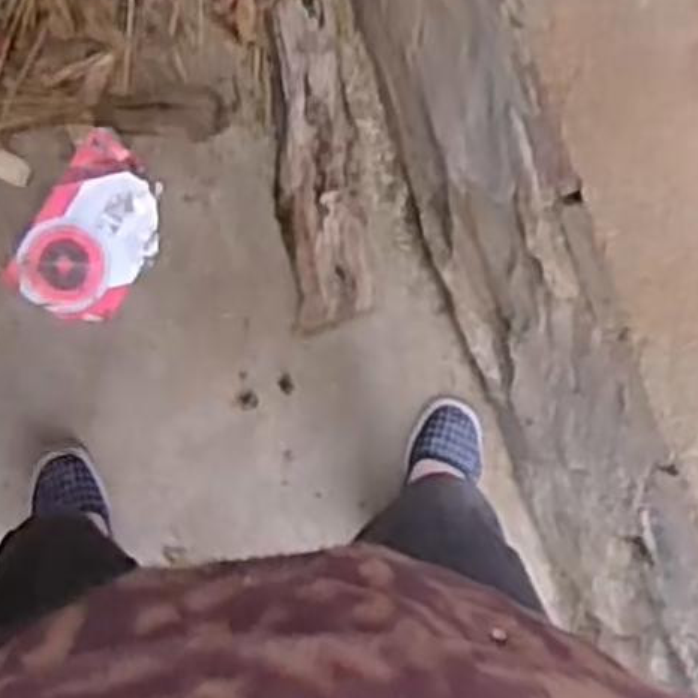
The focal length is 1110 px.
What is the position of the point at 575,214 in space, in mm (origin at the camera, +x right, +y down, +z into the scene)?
(186, -111, 958)

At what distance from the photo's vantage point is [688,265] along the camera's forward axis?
0.886m

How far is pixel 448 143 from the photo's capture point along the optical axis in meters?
1.105

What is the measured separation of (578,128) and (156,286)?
0.514 meters

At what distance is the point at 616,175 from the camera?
90.0 centimetres

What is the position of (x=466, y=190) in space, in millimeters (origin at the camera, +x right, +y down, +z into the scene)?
(111, -152, 1098)

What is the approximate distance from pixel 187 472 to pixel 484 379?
345mm

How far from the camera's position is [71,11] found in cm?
114.2

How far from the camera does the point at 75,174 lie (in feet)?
3.862

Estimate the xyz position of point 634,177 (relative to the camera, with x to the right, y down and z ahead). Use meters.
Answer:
(0.218, -0.132, 0.893)

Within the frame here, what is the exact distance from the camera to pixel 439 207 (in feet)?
3.910

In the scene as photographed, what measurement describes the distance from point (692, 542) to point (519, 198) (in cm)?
32.7

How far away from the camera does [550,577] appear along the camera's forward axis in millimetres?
1283

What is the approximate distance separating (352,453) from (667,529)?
39.0 centimetres

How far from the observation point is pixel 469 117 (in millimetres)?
1041

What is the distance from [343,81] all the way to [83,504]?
53.9 cm

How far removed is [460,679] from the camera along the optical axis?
28.3cm

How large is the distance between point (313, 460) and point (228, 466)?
9.8cm
